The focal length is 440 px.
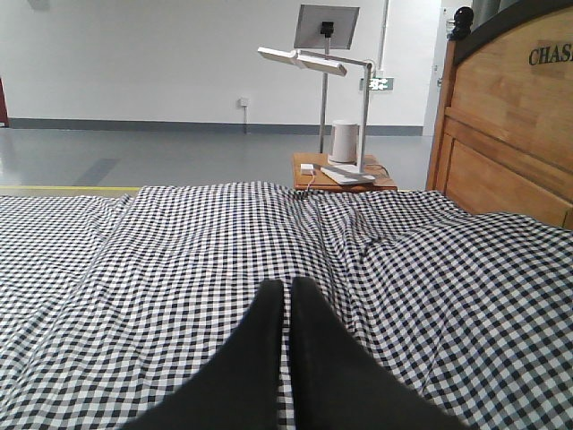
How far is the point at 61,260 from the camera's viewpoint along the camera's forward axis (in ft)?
3.65

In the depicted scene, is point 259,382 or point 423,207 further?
point 423,207

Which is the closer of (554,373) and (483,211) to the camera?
(554,373)

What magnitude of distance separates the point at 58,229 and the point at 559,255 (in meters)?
1.23

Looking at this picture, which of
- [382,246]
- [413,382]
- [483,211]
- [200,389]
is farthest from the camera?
[483,211]

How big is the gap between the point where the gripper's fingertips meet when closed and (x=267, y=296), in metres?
0.02

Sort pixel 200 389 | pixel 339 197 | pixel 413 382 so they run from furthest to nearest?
pixel 339 197, pixel 413 382, pixel 200 389

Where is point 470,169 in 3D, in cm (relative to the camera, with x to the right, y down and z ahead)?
(55.5, -9.0, 136.8)

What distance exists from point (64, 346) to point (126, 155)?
11.394ft

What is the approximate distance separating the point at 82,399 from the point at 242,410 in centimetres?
63.7

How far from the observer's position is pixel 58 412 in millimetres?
573

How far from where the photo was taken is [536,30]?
1.01 meters

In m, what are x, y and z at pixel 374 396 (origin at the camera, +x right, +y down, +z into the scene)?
(0.013, 0.030, 0.069)

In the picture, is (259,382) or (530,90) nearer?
(259,382)

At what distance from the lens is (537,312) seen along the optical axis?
1.996 feet

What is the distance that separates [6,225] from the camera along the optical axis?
130.0 centimetres

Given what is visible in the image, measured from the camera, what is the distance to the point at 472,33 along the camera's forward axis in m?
1.33

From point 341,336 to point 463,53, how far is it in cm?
150.5

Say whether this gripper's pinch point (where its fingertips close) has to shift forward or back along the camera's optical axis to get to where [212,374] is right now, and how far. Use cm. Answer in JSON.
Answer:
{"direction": "back", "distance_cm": 4.8}

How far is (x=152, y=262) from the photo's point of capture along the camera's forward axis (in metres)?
0.97

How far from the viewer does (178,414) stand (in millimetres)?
63

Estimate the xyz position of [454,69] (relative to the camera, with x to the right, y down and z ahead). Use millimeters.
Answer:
(545, -428, 1477)

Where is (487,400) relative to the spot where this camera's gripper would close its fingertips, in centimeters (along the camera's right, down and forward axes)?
(25.3, 22.8, 45.3)

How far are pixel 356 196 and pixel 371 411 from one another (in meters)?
1.40

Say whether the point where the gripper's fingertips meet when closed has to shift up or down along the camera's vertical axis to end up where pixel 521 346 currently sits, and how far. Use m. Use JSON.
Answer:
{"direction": "down", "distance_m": 0.164}

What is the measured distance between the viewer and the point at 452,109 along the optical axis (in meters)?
1.50

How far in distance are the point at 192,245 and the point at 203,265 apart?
0.397 feet
